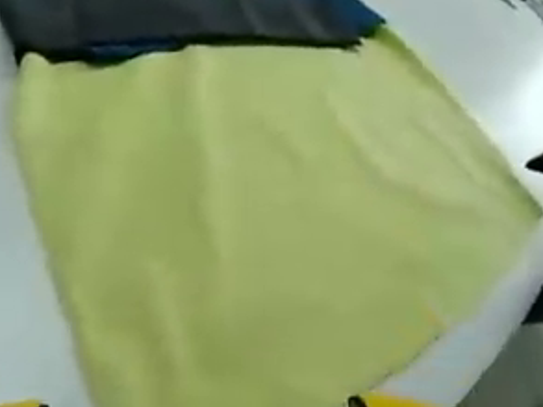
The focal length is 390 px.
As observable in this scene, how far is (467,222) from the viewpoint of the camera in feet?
0.920

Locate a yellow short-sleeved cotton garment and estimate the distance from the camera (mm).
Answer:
[245,230], 203 mm

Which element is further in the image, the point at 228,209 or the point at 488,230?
the point at 488,230

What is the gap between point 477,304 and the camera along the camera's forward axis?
9.19 inches

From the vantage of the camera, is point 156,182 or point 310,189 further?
point 310,189

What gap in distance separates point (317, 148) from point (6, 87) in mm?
224

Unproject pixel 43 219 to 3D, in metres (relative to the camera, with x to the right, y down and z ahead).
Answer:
(-0.111, 0.007, 0.171)

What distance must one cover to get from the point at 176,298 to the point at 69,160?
0.100 m

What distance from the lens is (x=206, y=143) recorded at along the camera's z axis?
231mm

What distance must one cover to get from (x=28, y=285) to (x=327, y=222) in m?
0.162

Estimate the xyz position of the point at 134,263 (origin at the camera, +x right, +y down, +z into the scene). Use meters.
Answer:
(-0.062, 0.027, 0.171)

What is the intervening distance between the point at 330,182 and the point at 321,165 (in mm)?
14

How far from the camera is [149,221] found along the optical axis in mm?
187

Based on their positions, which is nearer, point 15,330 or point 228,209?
point 15,330

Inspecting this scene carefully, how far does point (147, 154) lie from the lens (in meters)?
0.211

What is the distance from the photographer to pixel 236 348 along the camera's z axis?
162 millimetres

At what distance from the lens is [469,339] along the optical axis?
0.698ft

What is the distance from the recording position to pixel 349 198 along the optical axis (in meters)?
0.247
